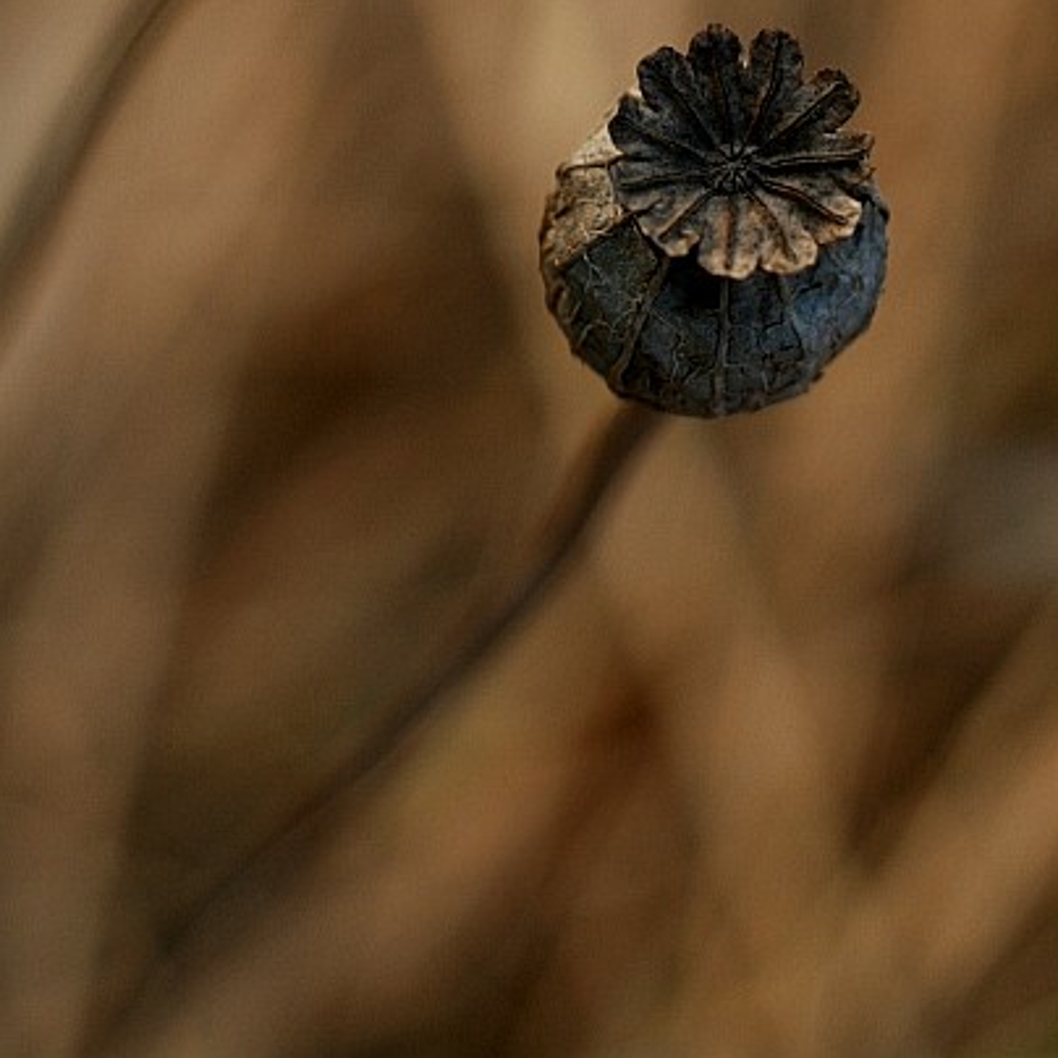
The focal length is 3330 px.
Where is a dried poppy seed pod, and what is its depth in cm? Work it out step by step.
Pixel: (718, 229)
Endpoints: (656, 407), (786, 35)
Apparent span = √((786 − 656)² + (407 − 35)²) = 394 px
True span ≈ 2.3 cm
Distance from the camera = focal length × true span ÷ apparent span = 3330 × 2.3 ÷ 394 = 19.4 cm
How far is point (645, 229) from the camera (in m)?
0.191
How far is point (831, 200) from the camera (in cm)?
19.1
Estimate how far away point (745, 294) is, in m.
0.193
